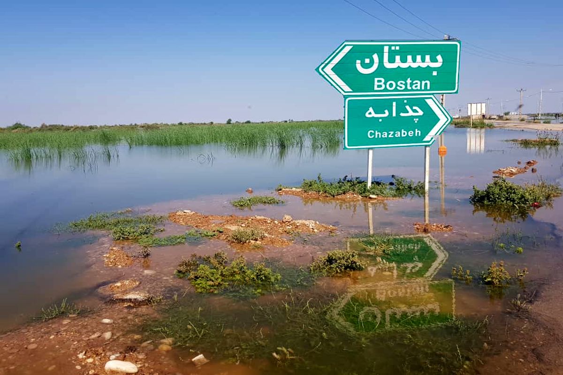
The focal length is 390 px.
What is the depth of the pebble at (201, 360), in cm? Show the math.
Opposite edges: (193, 363), (205, 357)
Physical span ≈ 9.8 cm
Span in the image = √((205 - 193)² + (363 - 357)²) = 13 px
Distance from the camera = focal length · physical span / span in the image = 390 · 9.8 / 13 = 294.0 cm
